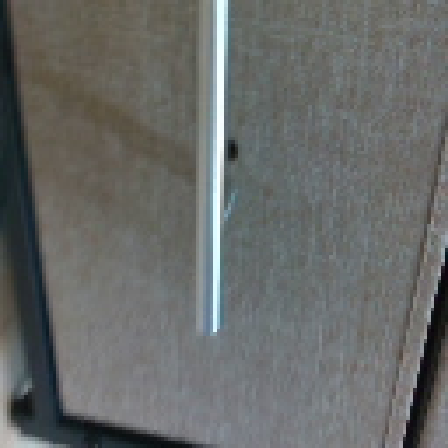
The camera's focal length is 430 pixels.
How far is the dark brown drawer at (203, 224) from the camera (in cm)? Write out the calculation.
True size ≈ 17.6 cm
Opposite edges: (40, 224), (425, 224)
Apparent size = 425 − 40 = 385 px
Distance from the camera = focal length × true size / apparent size = 430 × 17.6 / 385 = 19.7 cm
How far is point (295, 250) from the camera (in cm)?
19.0
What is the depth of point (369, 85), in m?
0.163
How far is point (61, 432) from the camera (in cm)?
25.7
